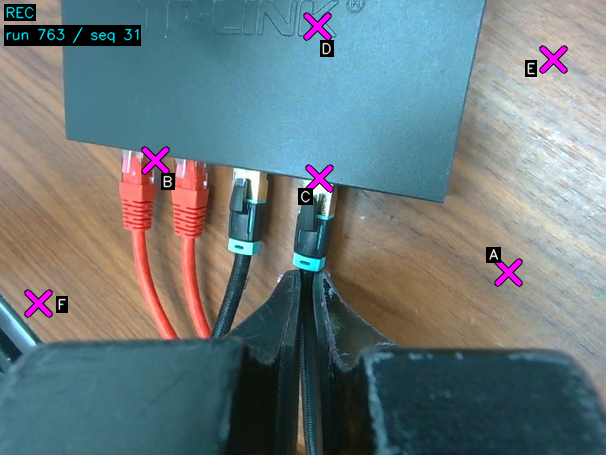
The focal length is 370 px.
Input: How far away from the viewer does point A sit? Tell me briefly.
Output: Depth: 12.9 centimetres.
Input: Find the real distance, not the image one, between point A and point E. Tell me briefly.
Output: 6.9 centimetres or so.
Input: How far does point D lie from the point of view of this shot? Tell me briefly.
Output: Maybe 11.2 centimetres.
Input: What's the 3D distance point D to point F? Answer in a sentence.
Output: The distance is about 23.6 centimetres.
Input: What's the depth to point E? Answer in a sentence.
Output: Its depth is about 11.3 centimetres.
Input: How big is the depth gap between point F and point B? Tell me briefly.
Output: 5.5 centimetres.
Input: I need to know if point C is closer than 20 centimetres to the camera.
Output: Yep
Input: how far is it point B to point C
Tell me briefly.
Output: Roughly 9.7 centimetres in a straight line.
